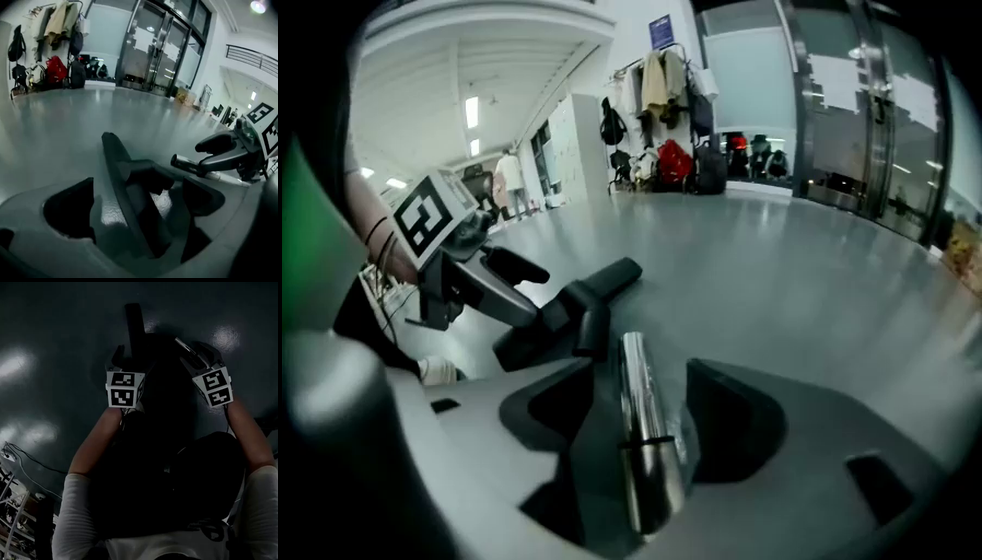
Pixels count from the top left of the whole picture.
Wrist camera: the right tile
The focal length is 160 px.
**Question:** Figure out whether the surface at [750, 179] or the surface at [594, 162] is nearer the camera.
**Answer:** the surface at [750, 179]

**Question:** Please report the distance between the lens and the surface at [669, 200].
**Answer:** 1.12 m

**Question:** Work out how far the surface at [653, 140] is from the camera's viewpoint.
**Answer:** 1.58 m

**Question:** Estimate the distance between the camera and the surface at [668, 173].
**Answer:** 1.37 m

**Question:** Where along the depth axis is the surface at [578, 176], counting from the camera?
**Answer:** 2.24 m

**Question:** From the camera, how far is the surface at [532, 163]?
**Answer:** 4.77 m

**Question:** Next, the distance between the surface at [532, 163] and the surface at [578, 176].
**Answer:** 4.73 m

